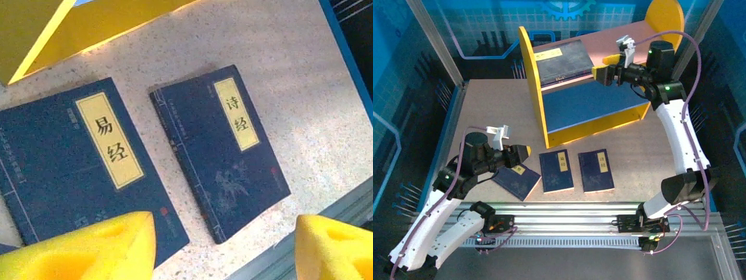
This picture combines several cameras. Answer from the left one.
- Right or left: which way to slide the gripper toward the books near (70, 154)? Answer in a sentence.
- Compared with the jaws, the books near (70, 154) is off to the left.
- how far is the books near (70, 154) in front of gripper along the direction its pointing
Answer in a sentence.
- The along-axis distance from the fingertips to the books near (70, 154) works out to 20.2 centimeters.
